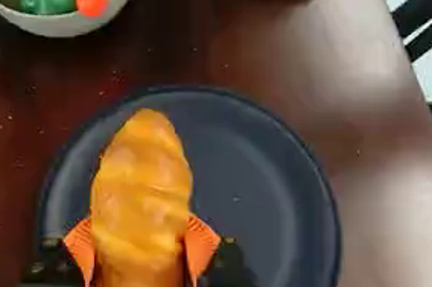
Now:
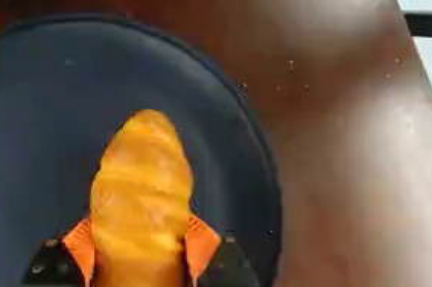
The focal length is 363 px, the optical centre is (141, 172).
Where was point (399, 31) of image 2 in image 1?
[424, 119]
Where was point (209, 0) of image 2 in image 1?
[287, 85]
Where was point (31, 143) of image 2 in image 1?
hidden
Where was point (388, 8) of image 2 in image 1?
[417, 103]
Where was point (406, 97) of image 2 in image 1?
[429, 168]
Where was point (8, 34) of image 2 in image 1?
[148, 95]
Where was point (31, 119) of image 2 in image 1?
hidden
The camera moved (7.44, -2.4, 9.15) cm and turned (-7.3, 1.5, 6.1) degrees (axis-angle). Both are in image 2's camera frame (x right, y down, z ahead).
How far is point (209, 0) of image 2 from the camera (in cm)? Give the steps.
Match in image 1: (287, 85)
Lens distortion: small
With the camera's turn undone = (287, 85) rotated by (7.3, -1.5, -6.1) degrees = (269, 20)
Parallax in x = 269 - 209 = 60 px
Pixels from centre = 269 - 141 = 128 px
Depth = (focal length * move right - pixels from centre * move ahead) / parallax = (363 * 7.44 - 128 * 9.15) / 60 = (2700.72 - 1171.2) / 60 = 1529.52 / 60 = 25.5 cm
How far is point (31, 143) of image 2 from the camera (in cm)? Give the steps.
Match in image 1: hidden, so can't triangulate
Estimated depth ≈ 23.8 cm
